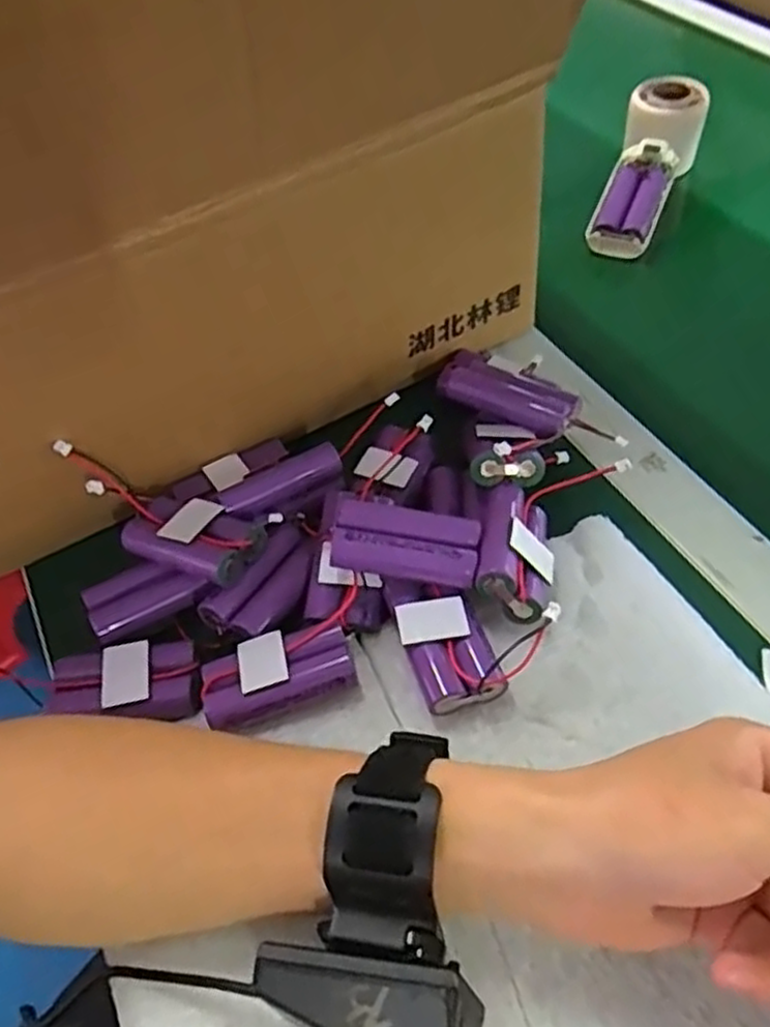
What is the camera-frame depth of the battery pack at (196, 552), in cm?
37.9
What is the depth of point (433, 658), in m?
0.33
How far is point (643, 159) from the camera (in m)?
0.56
